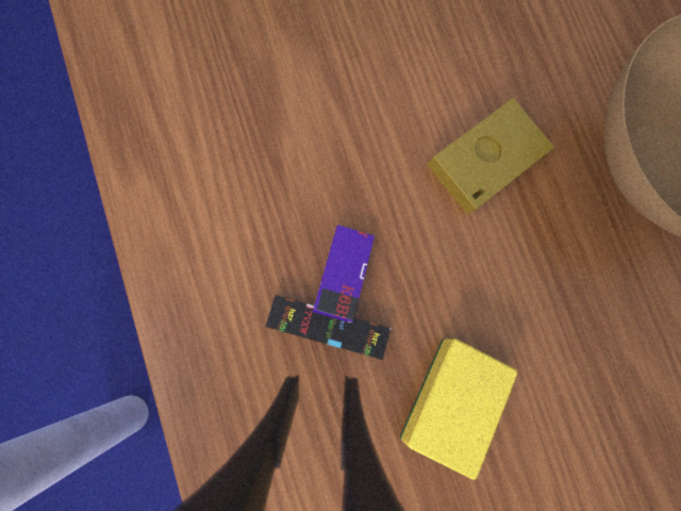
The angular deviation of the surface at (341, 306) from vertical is 81 deg.
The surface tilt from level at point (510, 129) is 0 deg.
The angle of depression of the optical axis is 78 deg.
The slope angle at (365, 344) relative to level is 0 deg.
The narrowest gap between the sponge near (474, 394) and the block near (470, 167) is 0.142 meters.
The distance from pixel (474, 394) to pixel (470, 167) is 0.240 meters.
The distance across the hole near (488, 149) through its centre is 0.032 meters.
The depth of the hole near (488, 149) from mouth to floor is 0.006 meters.
